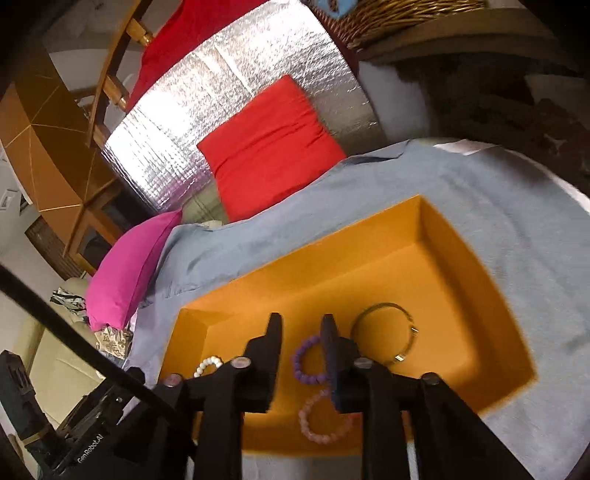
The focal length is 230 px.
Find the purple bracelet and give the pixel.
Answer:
[306, 360]

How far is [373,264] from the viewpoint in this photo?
0.834 ft

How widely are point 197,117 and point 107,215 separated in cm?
54.3

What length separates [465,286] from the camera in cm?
15.8

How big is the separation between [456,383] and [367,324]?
0.10 m

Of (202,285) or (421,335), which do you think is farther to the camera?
(202,285)

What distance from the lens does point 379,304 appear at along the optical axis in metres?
0.21

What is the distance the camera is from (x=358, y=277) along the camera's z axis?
0.837ft

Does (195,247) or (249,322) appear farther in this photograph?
(195,247)

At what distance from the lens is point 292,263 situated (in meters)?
0.26

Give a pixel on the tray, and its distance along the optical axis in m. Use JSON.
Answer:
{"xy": [424, 281], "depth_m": 0.203}

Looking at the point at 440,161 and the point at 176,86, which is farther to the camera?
the point at 176,86

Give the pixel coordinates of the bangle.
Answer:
(383, 332)

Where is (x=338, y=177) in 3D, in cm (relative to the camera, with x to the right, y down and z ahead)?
(8.9, -18.1, 47.0)

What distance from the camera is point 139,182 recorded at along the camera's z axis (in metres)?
0.77

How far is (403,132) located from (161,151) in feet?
3.14

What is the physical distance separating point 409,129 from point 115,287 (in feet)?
3.58

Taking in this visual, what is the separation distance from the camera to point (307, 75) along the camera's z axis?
0.57 meters

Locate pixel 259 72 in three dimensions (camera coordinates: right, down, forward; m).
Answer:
(-0.131, -0.627, 0.556)

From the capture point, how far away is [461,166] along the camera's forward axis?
262mm
